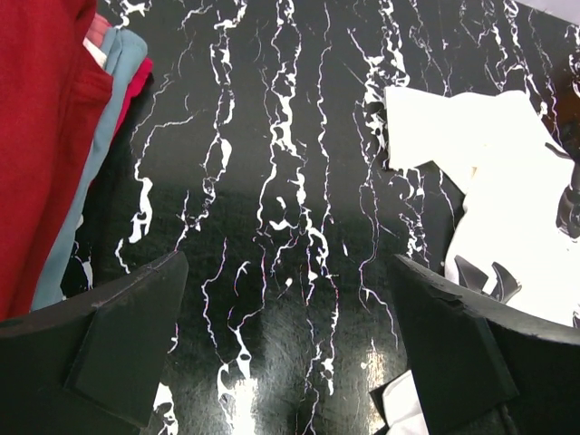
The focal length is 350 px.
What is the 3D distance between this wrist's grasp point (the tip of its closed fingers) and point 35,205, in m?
0.130

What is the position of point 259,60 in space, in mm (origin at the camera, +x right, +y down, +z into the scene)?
(-31, -156, 341)

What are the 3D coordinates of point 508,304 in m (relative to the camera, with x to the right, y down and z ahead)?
(0.201, 0.077, 0.323)

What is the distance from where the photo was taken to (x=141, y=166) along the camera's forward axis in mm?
276

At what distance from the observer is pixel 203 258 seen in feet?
0.883

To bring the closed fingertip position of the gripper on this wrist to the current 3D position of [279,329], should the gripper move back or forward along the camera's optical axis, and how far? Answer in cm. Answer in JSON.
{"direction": "forward", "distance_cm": 12.2}

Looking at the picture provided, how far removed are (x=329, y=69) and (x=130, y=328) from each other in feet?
1.098

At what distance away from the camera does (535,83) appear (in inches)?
18.41

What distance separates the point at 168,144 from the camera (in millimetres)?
287

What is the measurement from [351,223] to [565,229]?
26.1cm

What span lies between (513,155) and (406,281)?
0.322 metres

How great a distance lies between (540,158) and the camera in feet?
1.230

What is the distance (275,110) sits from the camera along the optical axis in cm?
32.9

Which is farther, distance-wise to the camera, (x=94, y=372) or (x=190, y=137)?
(x=190, y=137)

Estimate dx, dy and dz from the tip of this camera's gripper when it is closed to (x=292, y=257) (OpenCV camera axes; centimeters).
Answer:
(0.3, 1.1, 14.2)

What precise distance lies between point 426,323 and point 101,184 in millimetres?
247

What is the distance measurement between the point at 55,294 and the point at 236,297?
0.384 feet

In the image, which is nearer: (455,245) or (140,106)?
(140,106)

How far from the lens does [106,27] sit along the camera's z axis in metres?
0.246

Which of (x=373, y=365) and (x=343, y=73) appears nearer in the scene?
(x=373, y=365)

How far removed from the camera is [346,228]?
0.315m

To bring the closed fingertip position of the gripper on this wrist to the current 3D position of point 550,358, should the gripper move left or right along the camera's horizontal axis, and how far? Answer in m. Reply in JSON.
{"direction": "right", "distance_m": 0.044}

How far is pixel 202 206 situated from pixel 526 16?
55.2 cm

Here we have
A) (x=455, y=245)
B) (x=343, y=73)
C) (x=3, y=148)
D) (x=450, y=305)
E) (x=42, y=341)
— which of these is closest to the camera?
(x=42, y=341)

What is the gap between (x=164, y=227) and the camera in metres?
0.268

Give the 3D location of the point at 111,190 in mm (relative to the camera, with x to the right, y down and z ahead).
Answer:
(-135, -23, 263)

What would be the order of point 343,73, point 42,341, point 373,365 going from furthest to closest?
point 343,73, point 373,365, point 42,341
